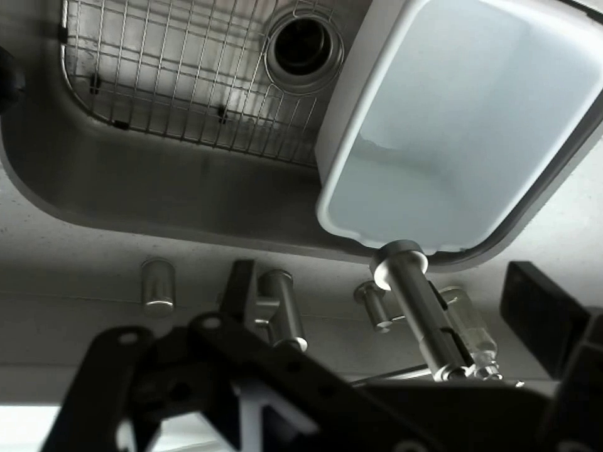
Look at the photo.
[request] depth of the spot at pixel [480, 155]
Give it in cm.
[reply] Estimated at 76.9 centimeters.
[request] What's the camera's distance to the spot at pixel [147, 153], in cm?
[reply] That's 69.4 centimeters.
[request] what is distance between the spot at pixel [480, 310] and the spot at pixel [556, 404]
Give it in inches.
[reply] 31.9 inches or so.
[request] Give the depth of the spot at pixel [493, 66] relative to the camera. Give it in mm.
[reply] The spot at pixel [493, 66] sits about 722 millimeters away.
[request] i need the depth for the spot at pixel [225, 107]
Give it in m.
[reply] It's 0.723 meters away.
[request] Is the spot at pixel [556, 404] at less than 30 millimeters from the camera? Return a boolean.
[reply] False
